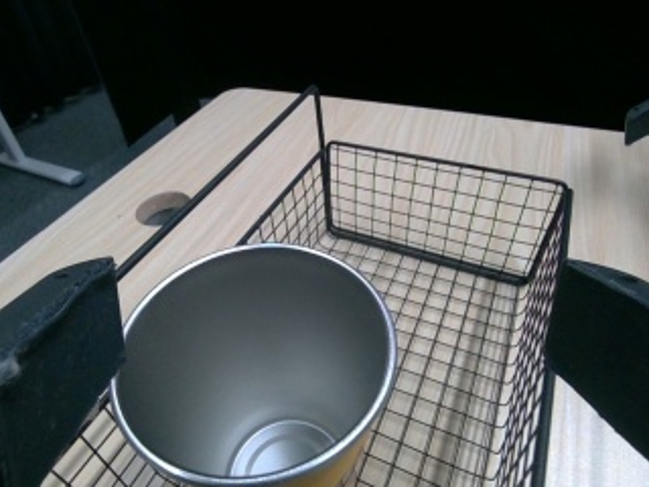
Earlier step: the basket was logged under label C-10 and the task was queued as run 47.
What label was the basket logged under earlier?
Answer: The basket was logged under label C-10.
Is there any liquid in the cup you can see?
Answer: No, it's empty.
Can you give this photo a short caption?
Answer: A metal cup in a black wire basket on a wooden table.
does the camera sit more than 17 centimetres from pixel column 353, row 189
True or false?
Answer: true
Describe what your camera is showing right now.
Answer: An open metal cup with a shiny rim sits in a black wire mesh basket on a light wood-grain table, with dark gripper fingers on either side and a dark background behind.
